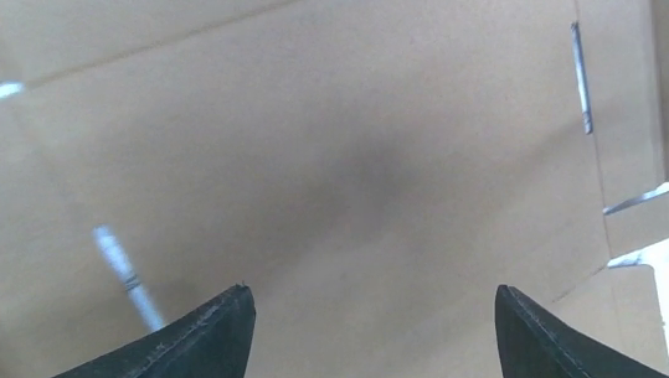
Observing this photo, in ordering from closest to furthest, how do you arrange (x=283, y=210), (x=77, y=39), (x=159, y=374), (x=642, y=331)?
1. (x=159, y=374)
2. (x=77, y=39)
3. (x=283, y=210)
4. (x=642, y=331)

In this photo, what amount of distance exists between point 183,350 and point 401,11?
138 mm

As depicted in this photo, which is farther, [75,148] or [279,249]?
[279,249]

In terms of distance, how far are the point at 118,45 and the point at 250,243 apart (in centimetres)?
6.9

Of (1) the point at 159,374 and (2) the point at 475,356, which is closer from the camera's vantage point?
(1) the point at 159,374

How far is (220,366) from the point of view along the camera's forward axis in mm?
120

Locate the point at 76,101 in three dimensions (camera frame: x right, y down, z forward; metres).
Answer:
(-0.069, -0.023, 0.156)

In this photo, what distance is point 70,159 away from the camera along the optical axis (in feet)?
0.518

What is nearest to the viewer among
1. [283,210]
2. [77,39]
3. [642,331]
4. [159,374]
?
[159,374]

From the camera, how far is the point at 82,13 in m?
0.154

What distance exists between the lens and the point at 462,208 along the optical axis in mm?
215

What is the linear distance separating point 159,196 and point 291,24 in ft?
0.220

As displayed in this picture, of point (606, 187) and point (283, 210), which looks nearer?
point (283, 210)

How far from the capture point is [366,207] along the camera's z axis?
0.646ft

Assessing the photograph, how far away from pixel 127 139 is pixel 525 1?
0.508 feet

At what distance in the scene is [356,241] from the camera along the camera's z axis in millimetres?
198

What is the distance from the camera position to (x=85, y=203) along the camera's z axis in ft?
0.528

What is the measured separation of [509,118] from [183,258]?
13.6 centimetres

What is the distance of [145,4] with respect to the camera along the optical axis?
0.523 ft

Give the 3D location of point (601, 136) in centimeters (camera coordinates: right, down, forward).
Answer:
(12.4, -2.5, 24.0)

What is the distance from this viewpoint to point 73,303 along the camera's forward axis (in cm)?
16.4

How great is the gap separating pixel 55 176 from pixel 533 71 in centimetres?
17.5

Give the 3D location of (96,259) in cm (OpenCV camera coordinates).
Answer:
(-6.9, 2.1, 16.4)
